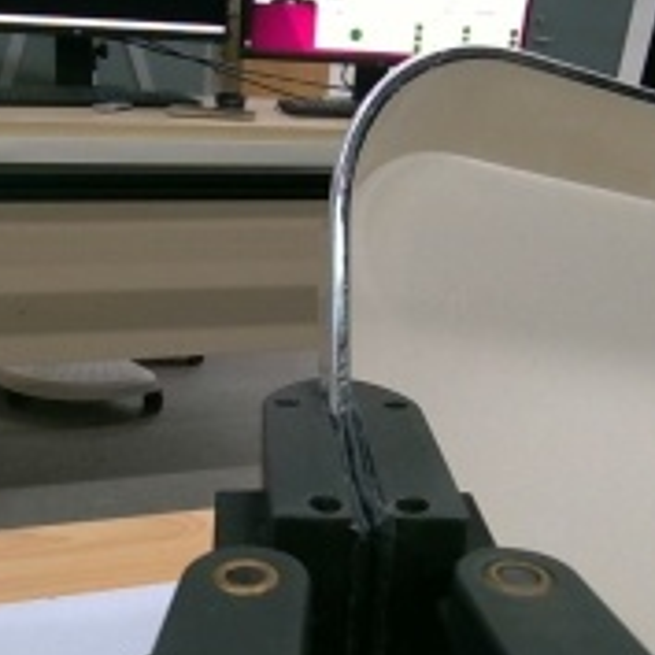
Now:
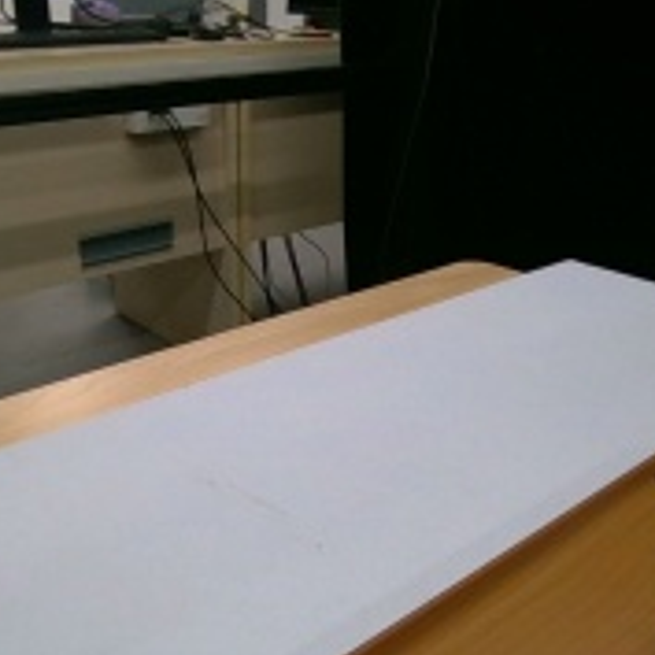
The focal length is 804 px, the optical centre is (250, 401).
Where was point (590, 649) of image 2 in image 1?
out of view
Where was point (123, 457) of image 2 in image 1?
hidden
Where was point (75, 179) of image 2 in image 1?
hidden
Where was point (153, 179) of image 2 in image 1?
hidden
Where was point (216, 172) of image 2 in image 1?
hidden
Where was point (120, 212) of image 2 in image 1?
hidden
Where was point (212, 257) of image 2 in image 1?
hidden
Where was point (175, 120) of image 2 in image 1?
hidden
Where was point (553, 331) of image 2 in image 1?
out of view
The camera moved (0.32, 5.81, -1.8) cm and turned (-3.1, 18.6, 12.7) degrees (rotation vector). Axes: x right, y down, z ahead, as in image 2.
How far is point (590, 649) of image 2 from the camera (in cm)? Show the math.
Match in image 1: out of view, so can't triangulate
Depth by eye ≈ 28.1 cm
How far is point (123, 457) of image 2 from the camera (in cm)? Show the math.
Match in image 1: hidden, so can't triangulate
Depth by eye ≈ 41.0 cm
